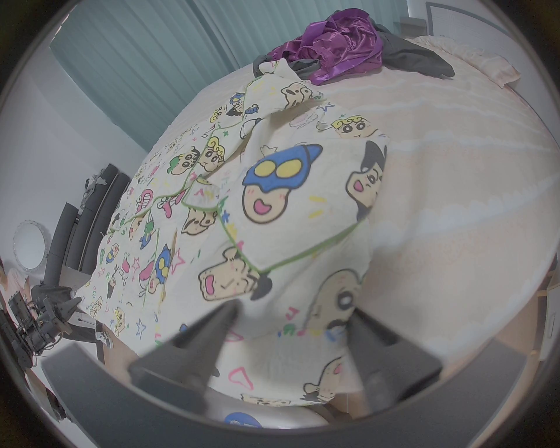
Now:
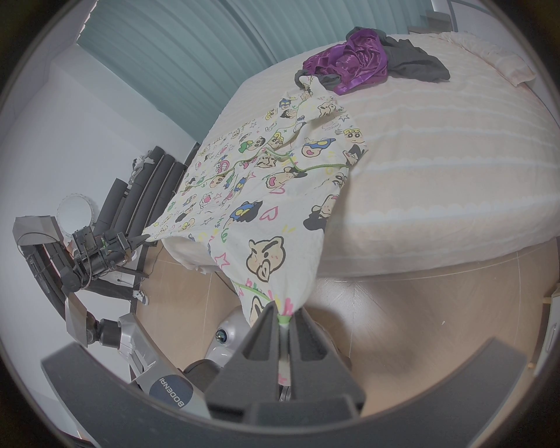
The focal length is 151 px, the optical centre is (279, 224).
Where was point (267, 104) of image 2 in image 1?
[218, 105]
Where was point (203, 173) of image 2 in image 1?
[128, 207]
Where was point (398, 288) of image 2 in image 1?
hidden
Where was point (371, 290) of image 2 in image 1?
hidden
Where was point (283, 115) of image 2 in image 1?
[232, 111]
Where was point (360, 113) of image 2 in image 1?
[361, 105]
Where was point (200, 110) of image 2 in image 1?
[157, 123]
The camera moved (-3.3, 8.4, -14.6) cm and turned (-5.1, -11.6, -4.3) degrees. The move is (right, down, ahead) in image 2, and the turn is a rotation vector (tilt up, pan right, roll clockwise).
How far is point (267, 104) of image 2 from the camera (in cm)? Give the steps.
Match in image 1: (218, 105)
Lens distortion: too large to triangulate
Depth by eye ~ 48.0 cm
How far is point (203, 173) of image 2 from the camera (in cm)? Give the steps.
Match in image 1: (128, 207)
Lens distortion: too large to triangulate
Depth by eye ~ 46.9 cm
